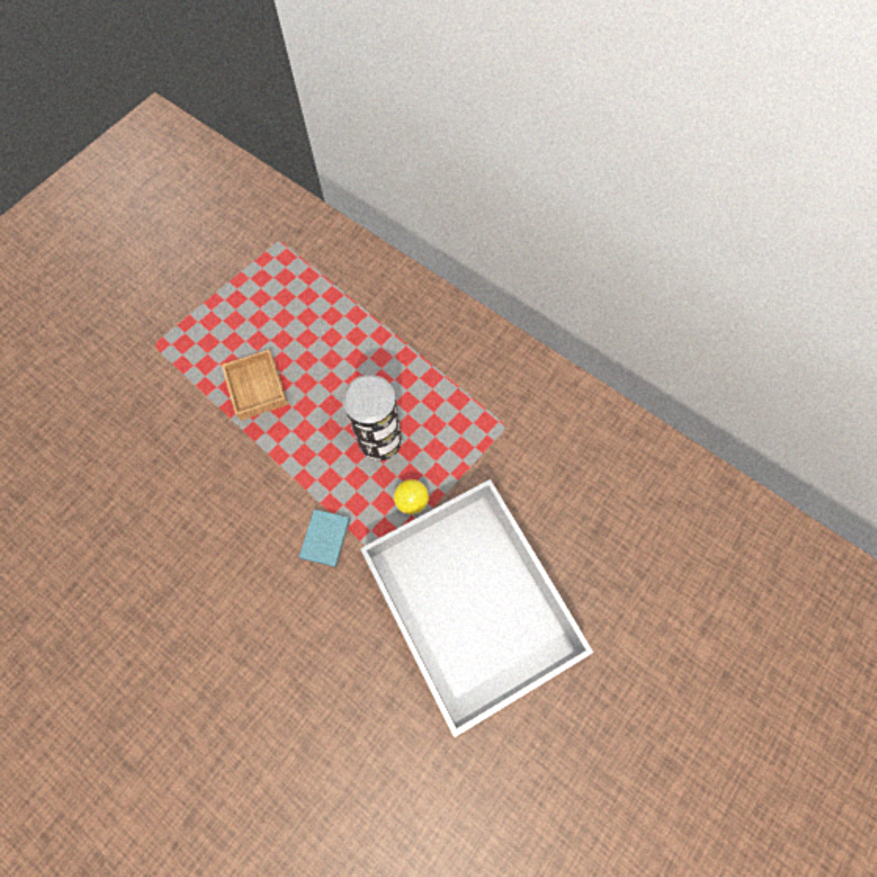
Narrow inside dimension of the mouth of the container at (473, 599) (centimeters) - 15 centimetres
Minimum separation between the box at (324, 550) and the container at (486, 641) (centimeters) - 3 centimetres
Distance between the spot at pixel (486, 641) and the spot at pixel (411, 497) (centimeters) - 18 centimetres
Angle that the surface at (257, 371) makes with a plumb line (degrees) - 88 degrees
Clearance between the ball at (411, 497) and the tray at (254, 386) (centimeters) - 18 centimetres
